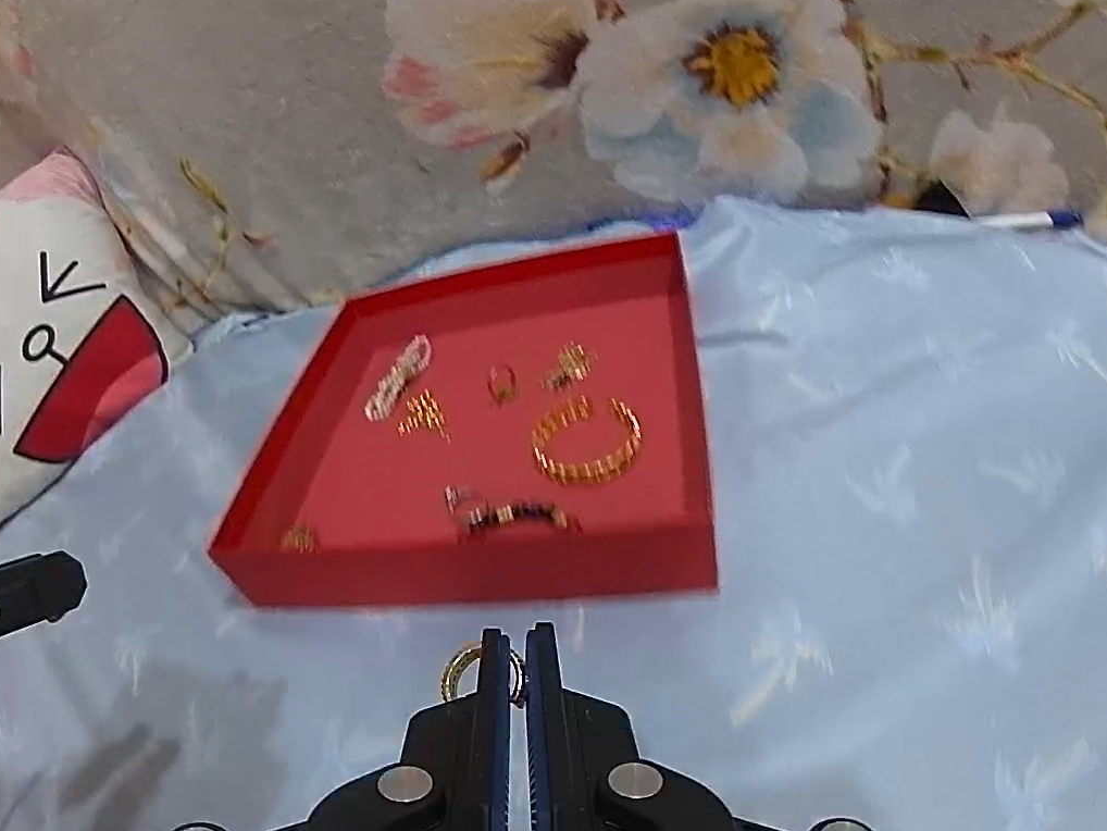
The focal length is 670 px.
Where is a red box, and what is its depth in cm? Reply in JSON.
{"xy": [336, 472], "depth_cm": 40.6}
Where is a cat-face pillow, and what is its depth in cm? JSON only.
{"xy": [10, 339], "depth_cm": 49.2}
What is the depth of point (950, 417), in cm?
29.7
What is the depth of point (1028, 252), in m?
0.333
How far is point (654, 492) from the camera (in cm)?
32.2
